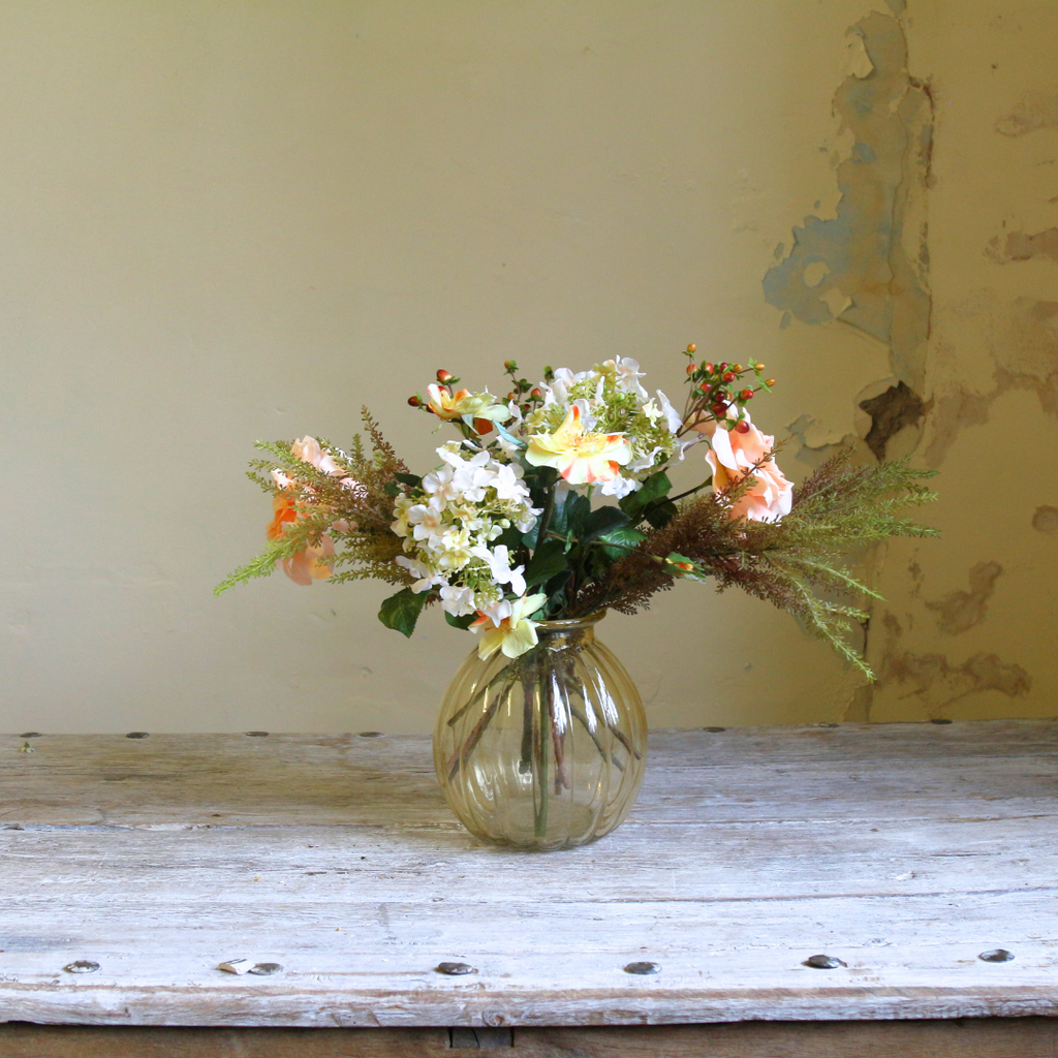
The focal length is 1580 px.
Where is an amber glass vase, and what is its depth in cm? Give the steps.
Position in the image: (541, 742)
Opposite edges: (487, 837), (603, 615)
Apparent span = sqrt((603 - 487)**2 + (837 - 615)**2) = 250 px
Real span ~ 19.6 cm
Depth = focal length * real span / apparent span = 1580 * 19.6 / 250 = 123.9 cm
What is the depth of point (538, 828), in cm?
123.9
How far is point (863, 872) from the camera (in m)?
1.209
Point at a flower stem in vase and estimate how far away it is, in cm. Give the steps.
Position in the image: (541, 763)
Opposite edges: (539, 839), (541, 682)
Apparent span = sqrt((541 - 539)**2 + (839 - 682)**2) = 157 px
Real span ~ 12.1 cm
Depth = focal length * real span / apparent span = 1580 * 12.1 / 157 = 121.8 cm
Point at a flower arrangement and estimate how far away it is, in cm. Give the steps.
Position in the image: (581, 509)
Opposite edges: (274, 509), (930, 498)
Apparent span = sqrt((930 - 274)**2 + (509 - 498)**2) = 656 px
Real span ~ 49.6 cm
Depth = focal length * real span / apparent span = 1580 * 49.6 / 656 = 119.5 cm
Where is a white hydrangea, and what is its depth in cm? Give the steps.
Position in the image: (464, 528)
Opposite edges: (457, 615), (472, 447)
Apparent span = sqrt((472 - 457)**2 + (615 - 447)**2) = 169 px
Real span ~ 12.0 cm
Depth = focal length * real span / apparent span = 1580 * 12.0 / 169 = 112.2 cm
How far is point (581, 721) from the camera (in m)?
1.229
